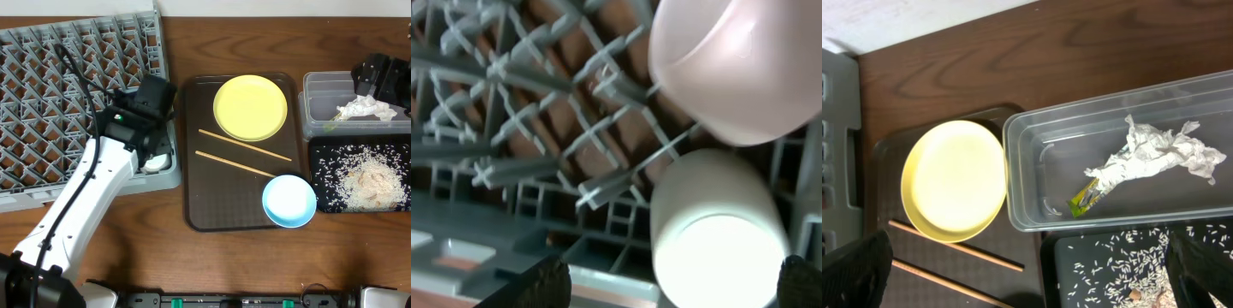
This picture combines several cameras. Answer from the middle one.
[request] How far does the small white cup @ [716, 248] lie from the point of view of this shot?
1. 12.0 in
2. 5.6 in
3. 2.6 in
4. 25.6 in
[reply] 2
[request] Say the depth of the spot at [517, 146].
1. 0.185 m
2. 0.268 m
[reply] 2
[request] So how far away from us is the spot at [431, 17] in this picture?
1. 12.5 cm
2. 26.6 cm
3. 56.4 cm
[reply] 2
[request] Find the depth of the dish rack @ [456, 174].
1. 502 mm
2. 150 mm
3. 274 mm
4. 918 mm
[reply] 3
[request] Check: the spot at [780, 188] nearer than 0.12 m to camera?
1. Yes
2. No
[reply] 2
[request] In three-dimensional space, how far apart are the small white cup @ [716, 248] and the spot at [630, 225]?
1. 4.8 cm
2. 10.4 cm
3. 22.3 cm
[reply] 2
